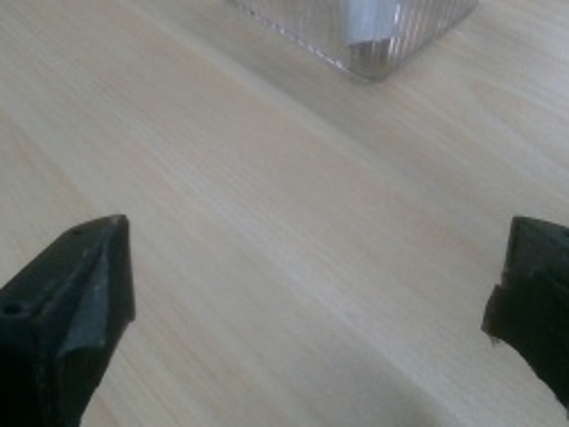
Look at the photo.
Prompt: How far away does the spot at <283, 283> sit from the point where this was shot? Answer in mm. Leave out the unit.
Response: 161

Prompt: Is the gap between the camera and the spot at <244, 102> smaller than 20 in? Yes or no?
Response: Yes.

